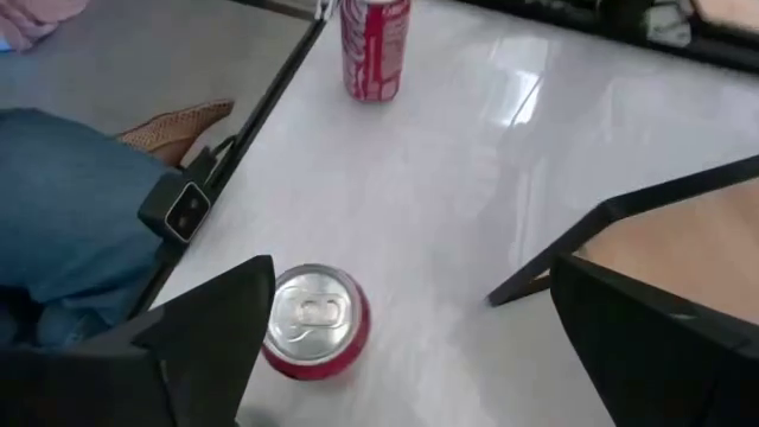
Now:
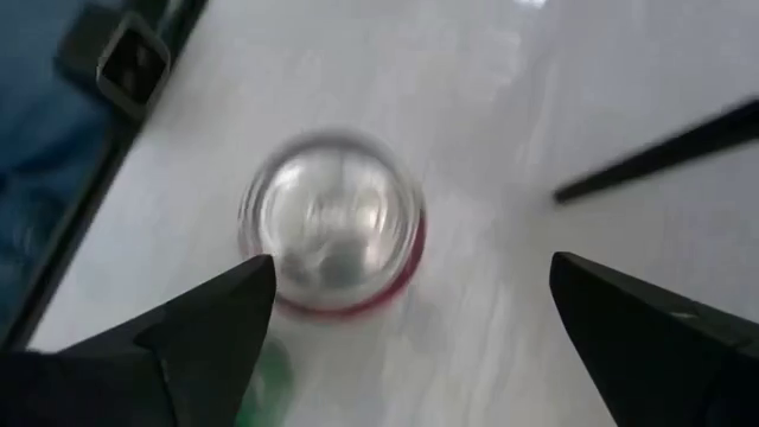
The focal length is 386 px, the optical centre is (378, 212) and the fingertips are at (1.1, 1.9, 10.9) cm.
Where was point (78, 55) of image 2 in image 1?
[153, 209]
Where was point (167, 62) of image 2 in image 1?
[209, 205]
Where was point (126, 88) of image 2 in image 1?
[180, 227]
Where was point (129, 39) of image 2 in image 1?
[187, 195]
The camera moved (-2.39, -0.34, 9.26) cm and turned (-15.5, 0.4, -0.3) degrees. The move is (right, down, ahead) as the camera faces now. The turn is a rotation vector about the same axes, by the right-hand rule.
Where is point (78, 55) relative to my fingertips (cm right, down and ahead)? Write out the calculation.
Same point in image 1: (153, 209)
Lens distortion: small
Corrected for the turn = (153, 209) rotated by (15.5, -0.4, 0.3) degrees = (140, 100)
Disparity in x = 140 - 78 = 62 px
Pixels from centre = 140 - 378 = -238 px
Depth = (focal length × move right - pixels from centre × move ahead) / disparity = (386 × (-2.39) - (-238) × 9.26) / 62 = (-922.54 - (-2203.88)) / 62 = 1281.34 / 62 = 20.7 cm
Right of the camera ≈ -16.3 cm
Down from the camera ≈ -8.5 cm
Offset = (right, down, depth) - fingertips = (-16.3, -8.5, 20.7) - (1.1, 1.9, 10.9) = (-17.4, -10.4, 9.8) cm
Is that point where the fingertips would close? no
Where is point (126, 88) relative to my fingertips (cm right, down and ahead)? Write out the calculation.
Same point in image 1: (180, 227)
Lens distortion: small
Corrected for the turn = (180, 227) rotated by (15.5, -0.4, 0.3) degrees = (171, 120)
Disparity in x = 171 - 126 = 45 px
Pixels from centre = 171 - 378 = -207 px
Depth = (focal length × move right - pixels from centre × move ahead) / disparity = (386 × (-2.39) - (-207) × 9.26) / 45 = (-922.54 - (-1916.82)) / 45 = 994.28 / 45 = 22.1 cm
Right of the camera ≈ -14.6 cm
Down from the camera ≈ -7.2 cm
Offset = (right, down, depth) - fingertips = (-14.6, -7.2, 22.1) - (1.1, 1.9, 10.9) = (-15.7, -9.1, 11.2) cm
Is that point where the fingertips would close? no
